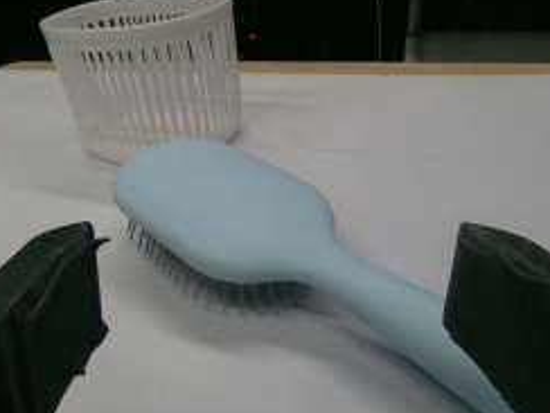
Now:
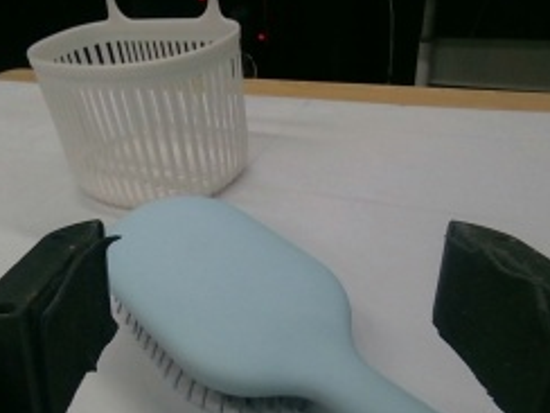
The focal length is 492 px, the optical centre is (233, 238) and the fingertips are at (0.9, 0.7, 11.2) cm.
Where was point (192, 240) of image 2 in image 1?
[195, 170]
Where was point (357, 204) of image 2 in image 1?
[343, 153]
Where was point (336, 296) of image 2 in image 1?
[320, 204]
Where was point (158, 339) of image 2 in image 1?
[167, 243]
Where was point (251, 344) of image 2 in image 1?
[249, 239]
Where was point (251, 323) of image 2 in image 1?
[248, 225]
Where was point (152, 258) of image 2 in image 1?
[158, 184]
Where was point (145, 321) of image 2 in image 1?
[154, 228]
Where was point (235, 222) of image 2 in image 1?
[230, 155]
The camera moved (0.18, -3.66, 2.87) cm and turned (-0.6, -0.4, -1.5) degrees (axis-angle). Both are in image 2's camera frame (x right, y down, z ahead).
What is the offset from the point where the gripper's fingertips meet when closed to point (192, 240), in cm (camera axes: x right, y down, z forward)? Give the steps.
Match in image 1: (195, 170)
Lens distortion: small
With the camera's turn undone = (195, 170) rotated by (0.6, 0.4, 1.5) degrees = (200, 164)
Disparity in y = 164 − 240 = -76 px
Pixels from centre = 164 − 238 = -74 px
Depth = (focal length × move down − pixels from centre × move ahead) ÷ disparity = (492 × (-3.66) − (-74) × 2.87) ÷ (-76) = (-1800.72 − (-212.38)) ÷ (-76) = -1588.34 ÷ (-76) = 20.9 cm
Right of the camera = (x − centre x) × depth ÷ focal length = (192 − 233) × 20.9 ÷ 492 = -1.7 cm
Down from the camera = (y − centre y) × depth ÷ focal length = (240 − 238) × 20.9 ÷ 492 = 0.1 cm
From the fingertips = (right, down, depth) − fingertips = (-1.7, 0.1, 20.9) − (0.9, 0.7, 11.2) = (-2.6, -0.6, 9.7) cm
Between the fingers? no
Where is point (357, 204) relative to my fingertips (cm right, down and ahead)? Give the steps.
Match in image 1: (343, 153)
Lens distortion: small
With the camera's turn undone = (343, 153) rotated by (0.6, 0.4, 1.5) degrees = (349, 151)
Disparity in y = 151 − 204 = -53 px
Pixels from centre = 151 − 238 = -87 px
Depth = (focal length × move down − pixels from centre × move ahead) ÷ disparity = (492 × (-3.66) − (-87) × 2.87) ÷ (-53) = (-1800.72 − (-249.69)) ÷ (-53) = -1551.03 ÷ (-53) = 29.3 cm
Right of the camera = (x − centre x) × depth ÷ focal length = (357 − 233) × 29.3 ÷ 492 = 7.4 cm
Down from the camera = (y − centre y) × depth ÷ focal length = (204 − 238) × 29.3 ÷ 492 = -2.0 cm
From the fingertips = (right, down, depth) − fingertips = (7.4, -2.0, 29.3) − (0.9, 0.7, 11.2) = (6.5, -2.7, 18.1) cm
Between the fingers? no
